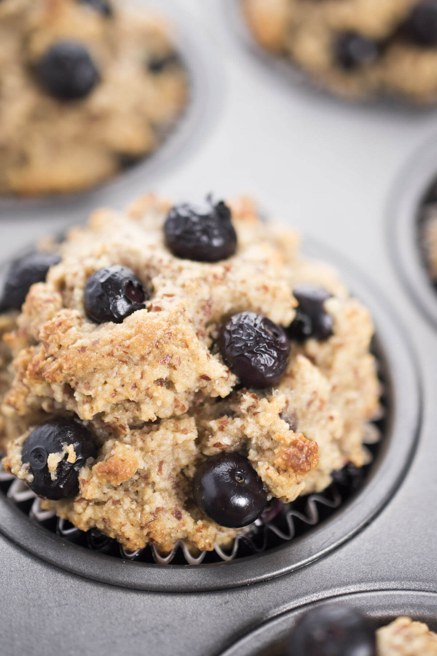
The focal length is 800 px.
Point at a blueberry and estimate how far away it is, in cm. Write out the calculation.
Position in the image: (55, 445)
Opposite edges: (44, 496), (68, 418)
Span in pixels = √((68 − 44)² + (496 − 418)²) = 82 px
Actual span ≈ 1.3 cm
Depth = focal length × actual span / span in pixels = 800 × 1.3 / 82 = 12.7 cm
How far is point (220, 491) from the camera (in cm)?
12.5
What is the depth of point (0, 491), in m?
0.142
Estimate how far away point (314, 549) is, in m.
0.135
